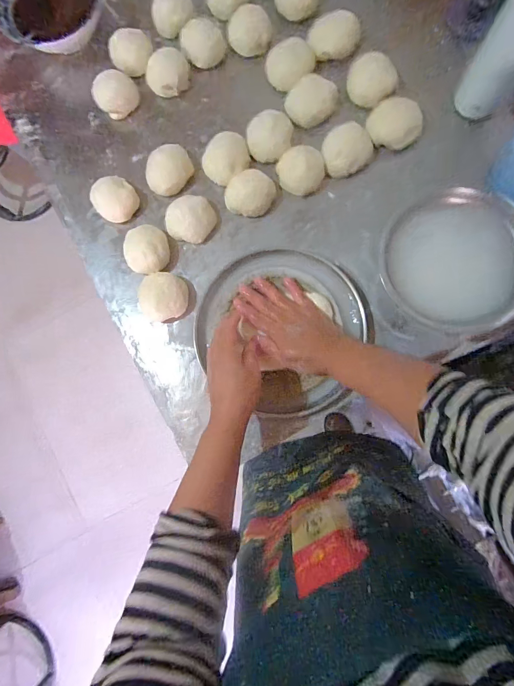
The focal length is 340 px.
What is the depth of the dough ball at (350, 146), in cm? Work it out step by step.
Opposite edges: (323, 159), (371, 140)
Physical size: about 7.6 cm
Size in pixels = sqrt((371 - 323)^2 + (159 - 140)^2) = 52 px
Depth = focal length * physical size / size in pixels = 340 * 7.6 / 52 = 49.7 cm
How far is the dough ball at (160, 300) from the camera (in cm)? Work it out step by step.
Opposite edges: (137, 297), (189, 297)
Physical size: about 7.6 cm
Size in pixels = 189 - 137 = 52 px
Depth = focal length * physical size / size in pixels = 340 * 7.6 / 52 = 49.7 cm
